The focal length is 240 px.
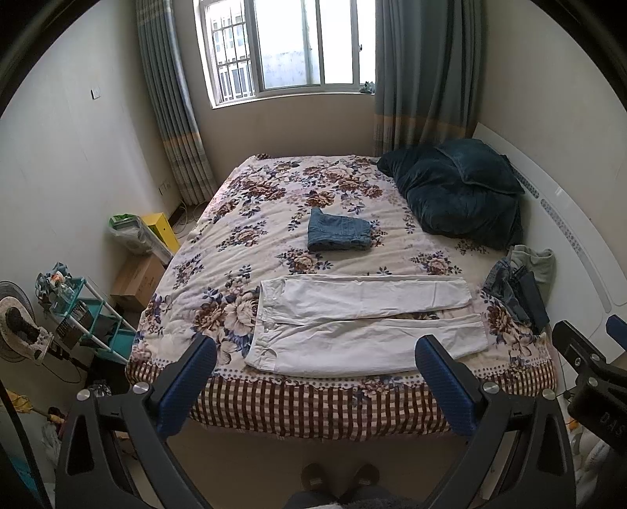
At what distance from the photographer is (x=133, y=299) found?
4.016ft

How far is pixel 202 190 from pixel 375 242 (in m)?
1.933

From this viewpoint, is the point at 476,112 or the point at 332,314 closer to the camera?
the point at 332,314

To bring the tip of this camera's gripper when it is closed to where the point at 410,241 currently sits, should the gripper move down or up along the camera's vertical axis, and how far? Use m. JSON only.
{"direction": "up", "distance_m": 0.155}

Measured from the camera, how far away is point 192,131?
1.619 metres

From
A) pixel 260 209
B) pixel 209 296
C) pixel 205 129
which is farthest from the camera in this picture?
pixel 205 129

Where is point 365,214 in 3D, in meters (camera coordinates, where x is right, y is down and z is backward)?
(0.215, -0.261, -1.094)

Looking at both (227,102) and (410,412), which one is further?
(227,102)

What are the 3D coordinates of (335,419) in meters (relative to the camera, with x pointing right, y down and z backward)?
(0.041, 0.429, -0.570)

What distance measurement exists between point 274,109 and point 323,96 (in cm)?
40.9

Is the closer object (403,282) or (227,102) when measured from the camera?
(403,282)

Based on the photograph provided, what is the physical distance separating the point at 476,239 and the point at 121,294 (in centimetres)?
222.6

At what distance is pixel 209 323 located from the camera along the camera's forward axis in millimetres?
766

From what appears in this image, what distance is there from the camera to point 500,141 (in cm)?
105.3

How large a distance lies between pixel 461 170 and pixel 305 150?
4.183 ft

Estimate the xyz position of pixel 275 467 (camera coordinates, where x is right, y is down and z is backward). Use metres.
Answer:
(-0.245, 1.073, -0.917)

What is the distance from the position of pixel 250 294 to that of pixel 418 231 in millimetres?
776

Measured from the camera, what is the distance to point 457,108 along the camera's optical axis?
1.238 m

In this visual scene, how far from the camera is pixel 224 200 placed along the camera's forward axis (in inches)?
49.67

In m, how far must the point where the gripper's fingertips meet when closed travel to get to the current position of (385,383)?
0.619

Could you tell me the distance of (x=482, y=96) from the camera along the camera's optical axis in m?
1.091

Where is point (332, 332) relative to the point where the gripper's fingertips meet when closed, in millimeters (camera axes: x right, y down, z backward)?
(36, 166, -596)

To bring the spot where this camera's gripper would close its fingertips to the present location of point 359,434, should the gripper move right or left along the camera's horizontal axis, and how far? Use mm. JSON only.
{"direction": "right", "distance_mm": 114}

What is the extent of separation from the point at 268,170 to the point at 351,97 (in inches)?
33.85

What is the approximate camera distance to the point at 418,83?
1.175 meters

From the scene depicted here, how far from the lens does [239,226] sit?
1.090 m

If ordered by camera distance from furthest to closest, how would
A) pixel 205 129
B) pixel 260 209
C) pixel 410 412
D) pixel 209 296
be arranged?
1. pixel 205 129
2. pixel 260 209
3. pixel 209 296
4. pixel 410 412
